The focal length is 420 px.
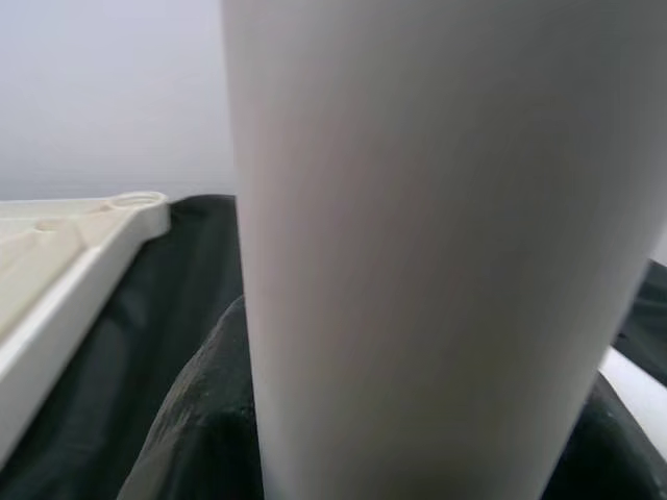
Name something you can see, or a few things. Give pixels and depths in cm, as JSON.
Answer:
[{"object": "leg", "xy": [438, 240], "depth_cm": 4.5}]

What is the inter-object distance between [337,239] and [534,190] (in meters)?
0.021

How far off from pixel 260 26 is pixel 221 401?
0.047m

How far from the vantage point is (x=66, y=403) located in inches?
11.32

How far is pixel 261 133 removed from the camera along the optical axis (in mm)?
47

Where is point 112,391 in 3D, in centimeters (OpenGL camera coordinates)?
(-15.6, -10.3, -29.6)

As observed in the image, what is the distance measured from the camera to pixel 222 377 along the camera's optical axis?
0.201ft

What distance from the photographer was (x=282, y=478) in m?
0.062

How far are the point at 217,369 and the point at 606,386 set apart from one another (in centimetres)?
5.9

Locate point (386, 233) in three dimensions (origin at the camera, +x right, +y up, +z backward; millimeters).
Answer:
(5, 1, -45)

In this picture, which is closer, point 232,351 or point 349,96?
point 349,96

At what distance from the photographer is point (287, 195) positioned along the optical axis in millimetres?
48

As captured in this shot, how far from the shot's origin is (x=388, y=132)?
4.1cm

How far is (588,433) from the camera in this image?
0.203 feet

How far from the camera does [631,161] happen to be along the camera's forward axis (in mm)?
43

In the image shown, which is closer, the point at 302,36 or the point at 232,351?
the point at 302,36

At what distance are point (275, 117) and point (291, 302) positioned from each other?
0.88 inches
